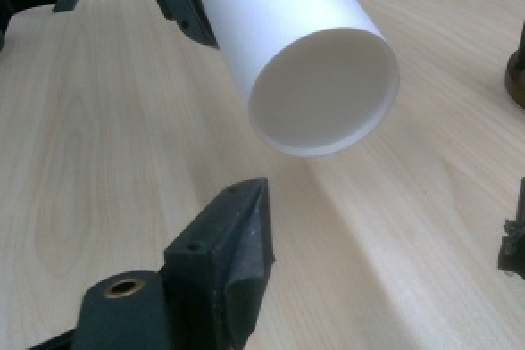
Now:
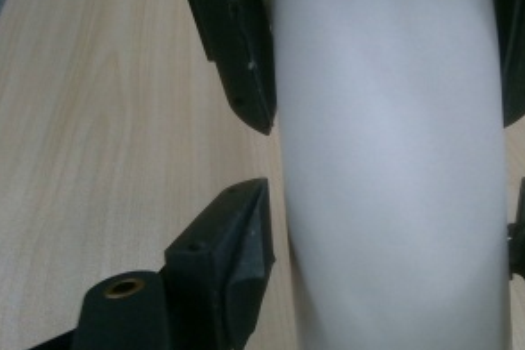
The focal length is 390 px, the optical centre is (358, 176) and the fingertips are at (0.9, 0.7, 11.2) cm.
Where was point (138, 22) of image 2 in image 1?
[93, 70]
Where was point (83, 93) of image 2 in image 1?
[58, 121]
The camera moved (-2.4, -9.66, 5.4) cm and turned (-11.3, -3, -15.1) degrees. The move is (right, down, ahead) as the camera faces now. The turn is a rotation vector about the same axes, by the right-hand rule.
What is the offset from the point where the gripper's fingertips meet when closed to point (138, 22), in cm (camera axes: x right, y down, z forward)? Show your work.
Same point in image 1: (93, 70)
Lens distortion: small
With the camera's turn undone = (93, 70) rotated by (11.3, 3, 15.1) degrees = (147, -82)
Disparity in y = -82 - 22 = -104 px
Pixels from centre = -82 - 176 = -258 px
Depth = (focal length × move down - pixels from centre × move ahead) / disparity = (390 × (-9.66) - (-258) × 5.4) / (-104) = (-3767.4 - (-1393.2)) / (-104) = -2374.2 / (-104) = 22.8 cm
Right of the camera ≈ -13.0 cm
Down from the camera ≈ -9.2 cm
From the fingertips = (right, down, depth) - fingertips = (-13.0, -9.2, 22.8) - (0.9, 0.7, 11.2) = (-13.9, -9.9, 11.6) cm
Would closing now pinch that exact spot? no
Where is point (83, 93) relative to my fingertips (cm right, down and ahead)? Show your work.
Same point in image 1: (58, 121)
Lens distortion: small
With the camera's turn undone = (58, 121) rotated by (11.3, 3, 15.1) degrees = (105, -34)
Disparity in y = -34 - 93 = -127 px
Pixels from centre = -34 - 176 = -210 px
Depth = (focal length × move down - pixels from centre × move ahead) / disparity = (390 × (-9.66) - (-210) × 5.4) / (-127) = (-3767.4 - (-1134)) / (-127) = -2633.4 / (-127) = 20.7 cm
Right of the camera ≈ -14.7 cm
Down from the camera ≈ -4.5 cm
From the fingertips = (right, down, depth) - fingertips = (-14.7, -4.5, 20.7) - (0.9, 0.7, 11.2) = (-15.6, -5.2, 9.5) cm
Would closing now pinch that exact spot? no
